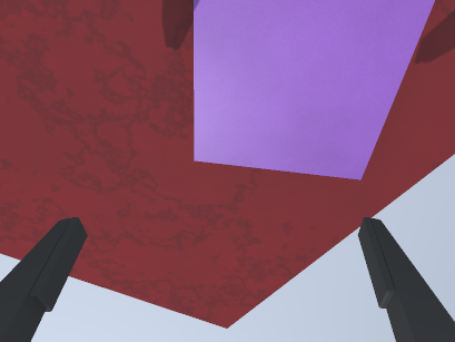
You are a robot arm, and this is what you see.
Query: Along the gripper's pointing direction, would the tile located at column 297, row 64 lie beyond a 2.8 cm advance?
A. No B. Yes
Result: B
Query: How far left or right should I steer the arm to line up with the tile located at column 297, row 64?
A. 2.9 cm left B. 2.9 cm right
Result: B
